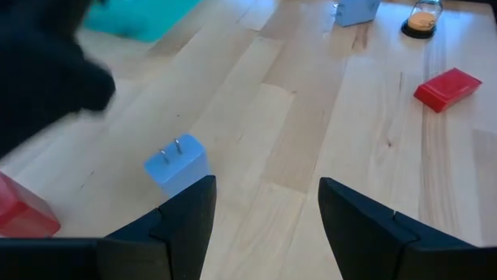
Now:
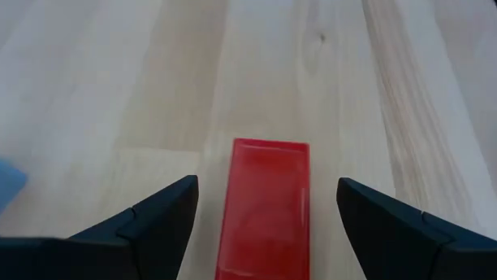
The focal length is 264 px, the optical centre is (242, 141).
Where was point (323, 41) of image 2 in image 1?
[390, 147]
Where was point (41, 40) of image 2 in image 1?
[223, 110]
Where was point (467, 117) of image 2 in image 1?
[480, 218]
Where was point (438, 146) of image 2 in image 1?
[454, 230]
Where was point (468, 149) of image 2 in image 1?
[474, 238]
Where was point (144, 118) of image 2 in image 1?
[276, 168]
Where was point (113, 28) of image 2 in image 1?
[262, 111]
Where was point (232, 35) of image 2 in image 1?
[332, 130]
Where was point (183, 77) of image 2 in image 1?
[300, 150]
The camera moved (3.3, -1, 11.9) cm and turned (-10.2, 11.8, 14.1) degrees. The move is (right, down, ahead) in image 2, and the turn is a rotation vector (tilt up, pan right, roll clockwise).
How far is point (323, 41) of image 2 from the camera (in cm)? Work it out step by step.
Same point in image 1: (390, 147)
Lens distortion: small
Corrected for the turn = (390, 147) rotated by (10.2, -11.8, -14.1) degrees = (320, 74)
Shift in y = 74 - 41 = 33 px
Pixels from centre = 74 - 141 = -67 px
Depth = (focal length * move down - pixels from centre * move ahead) / shift = (264 * (-1) - (-67) * 11.9) / 33 = (-264 - (-797.3)) / 33 = 533.3 / 33 = 16.2 cm
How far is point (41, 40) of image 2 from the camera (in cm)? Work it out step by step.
Same point in image 1: (223, 110)
Lens distortion: small
Corrected for the turn = (223, 110) rotated by (10.2, -11.8, -14.1) degrees = (152, 72)
Shift in x = 152 - 41 = 111 px
Pixels from centre = 152 - 242 = -90 px
Depth = (focal length * move right - pixels from centre * move ahead) / shift = (264 * 3.3 - (-90) * 11.9) / 111 = (871.2 - (-1071)) / 111 = 1942.2 / 111 = 17.5 cm
